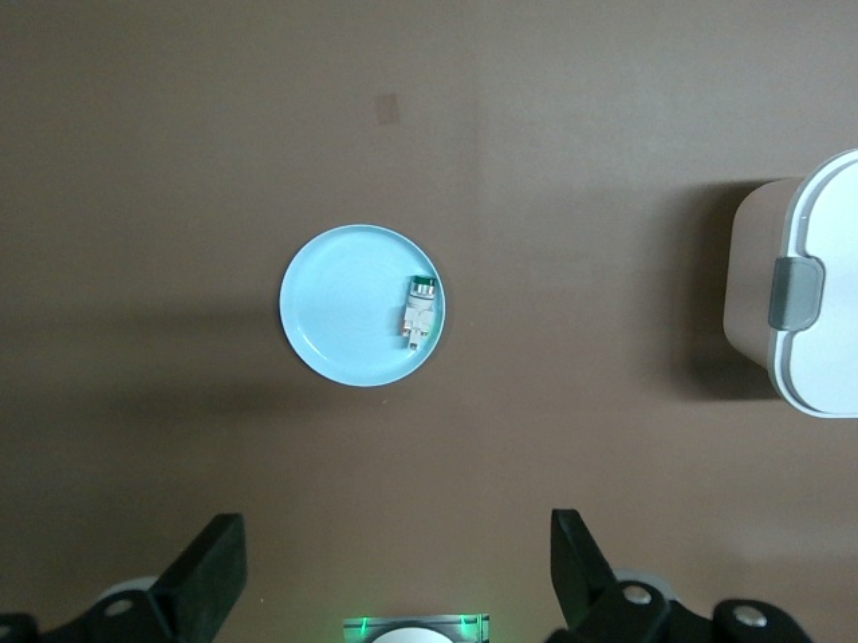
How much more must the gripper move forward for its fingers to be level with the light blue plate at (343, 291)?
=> around 17.1 inches
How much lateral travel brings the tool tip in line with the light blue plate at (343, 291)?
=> left 3.6 inches
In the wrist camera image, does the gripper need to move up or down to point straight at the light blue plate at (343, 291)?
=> up
